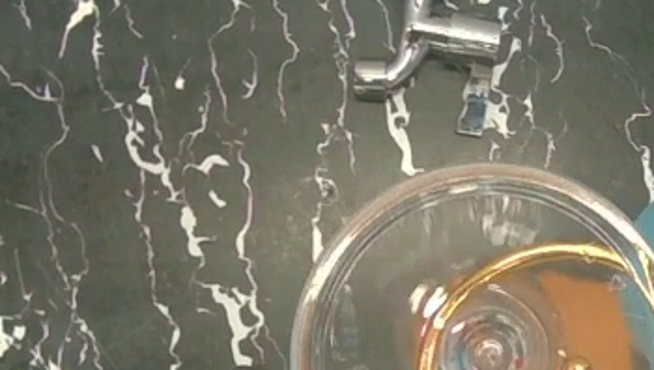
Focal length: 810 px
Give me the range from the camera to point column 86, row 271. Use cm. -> Maybe 48.5 centimeters.
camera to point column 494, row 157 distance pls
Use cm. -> Looks like 47.2 centimeters.
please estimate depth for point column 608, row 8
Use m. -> Roughly 0.475 meters.
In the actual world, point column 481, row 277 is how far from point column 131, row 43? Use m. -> roughly 0.386 meters
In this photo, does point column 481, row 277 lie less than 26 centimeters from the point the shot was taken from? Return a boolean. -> true
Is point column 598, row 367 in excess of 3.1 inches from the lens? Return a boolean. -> true
